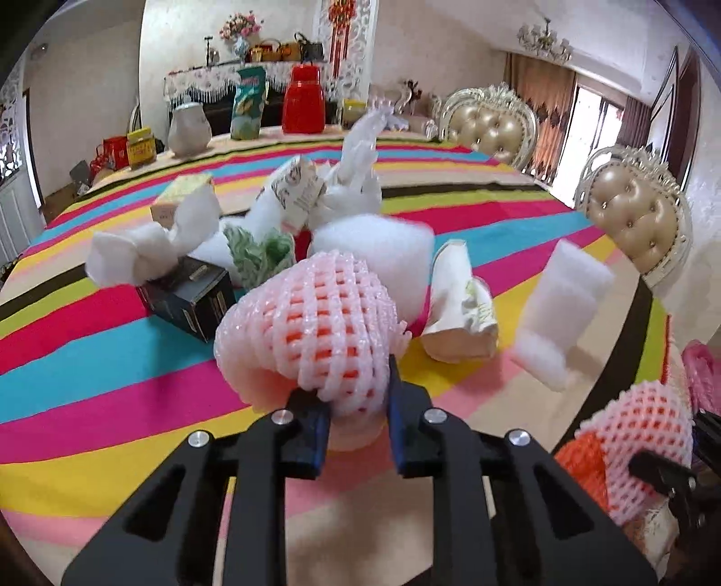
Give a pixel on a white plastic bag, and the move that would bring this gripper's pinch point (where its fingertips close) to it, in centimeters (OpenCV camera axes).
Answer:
(356,171), offset (-0.3, -14.5, 9.8)

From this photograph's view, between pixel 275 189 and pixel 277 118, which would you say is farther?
pixel 277 118

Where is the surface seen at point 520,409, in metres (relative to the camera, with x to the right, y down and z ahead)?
(0.106, 0.075, 0.150)

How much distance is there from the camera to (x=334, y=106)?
2235mm

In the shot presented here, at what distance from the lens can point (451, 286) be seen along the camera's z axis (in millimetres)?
170

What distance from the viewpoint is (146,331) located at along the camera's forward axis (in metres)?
0.17

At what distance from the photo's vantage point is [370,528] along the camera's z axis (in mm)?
98

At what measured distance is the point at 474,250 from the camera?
29.4 cm

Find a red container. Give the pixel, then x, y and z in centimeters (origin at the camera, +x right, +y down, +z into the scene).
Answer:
(304,99), at (-16.4, -58.6, 66.5)

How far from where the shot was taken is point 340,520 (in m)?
0.10

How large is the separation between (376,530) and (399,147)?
77.7 centimetres

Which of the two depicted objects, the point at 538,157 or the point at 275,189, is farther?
the point at 538,157

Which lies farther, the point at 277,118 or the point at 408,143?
the point at 277,118

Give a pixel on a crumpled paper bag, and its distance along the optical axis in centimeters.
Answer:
(460, 311), 15.3 centimeters

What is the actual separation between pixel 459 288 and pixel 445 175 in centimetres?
44.6

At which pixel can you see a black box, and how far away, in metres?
[194,293], 0.149 metres

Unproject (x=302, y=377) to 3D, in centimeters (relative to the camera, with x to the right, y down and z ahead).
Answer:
(-1.9, 2.7, 8.8)

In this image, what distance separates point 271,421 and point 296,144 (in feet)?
2.25

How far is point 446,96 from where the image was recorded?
3.42m

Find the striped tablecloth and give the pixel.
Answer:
(113, 361)

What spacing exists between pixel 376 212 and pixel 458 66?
4940 millimetres

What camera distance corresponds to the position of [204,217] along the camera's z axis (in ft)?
0.51

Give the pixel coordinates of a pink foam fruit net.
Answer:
(311, 325)
